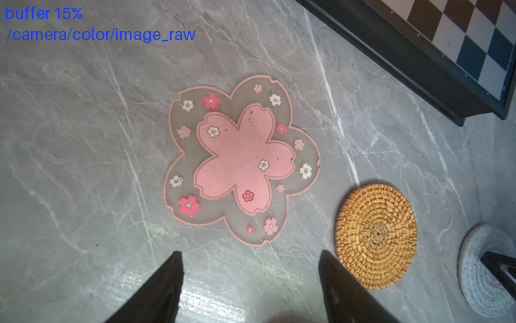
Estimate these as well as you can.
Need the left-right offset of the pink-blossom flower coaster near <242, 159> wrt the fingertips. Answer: Left by 0.7 centimetres.
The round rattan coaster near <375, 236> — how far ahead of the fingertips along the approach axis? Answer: 7.9 centimetres.
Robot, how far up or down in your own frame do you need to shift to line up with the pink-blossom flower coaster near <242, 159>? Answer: Up by 0.8 centimetres.
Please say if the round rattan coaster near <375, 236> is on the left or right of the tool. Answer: Right.
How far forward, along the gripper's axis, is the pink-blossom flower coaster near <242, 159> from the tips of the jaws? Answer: 9.5 centimetres.
